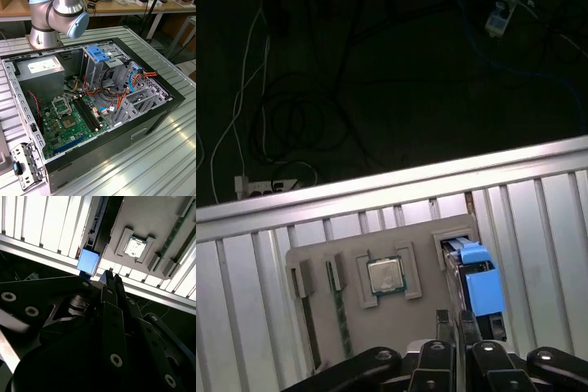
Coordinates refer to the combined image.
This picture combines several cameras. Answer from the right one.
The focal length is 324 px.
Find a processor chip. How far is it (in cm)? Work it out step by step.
Location: (386, 275)
Edge pixels: (383, 259), (389, 292)
Apparent size = √((389 − 383)² + (292 − 259)²) = 34 px
Real size ≈ 3.6 cm
Depth = focal length × real size / apparent size = 324 × 3.6 / 34 = 34.3 cm
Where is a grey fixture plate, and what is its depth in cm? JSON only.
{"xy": [421, 327], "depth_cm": 34.6}
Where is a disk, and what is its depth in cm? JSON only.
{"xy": [483, 287], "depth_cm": 19.8}
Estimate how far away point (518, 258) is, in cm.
36.0
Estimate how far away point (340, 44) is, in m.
1.188
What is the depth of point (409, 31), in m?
1.191
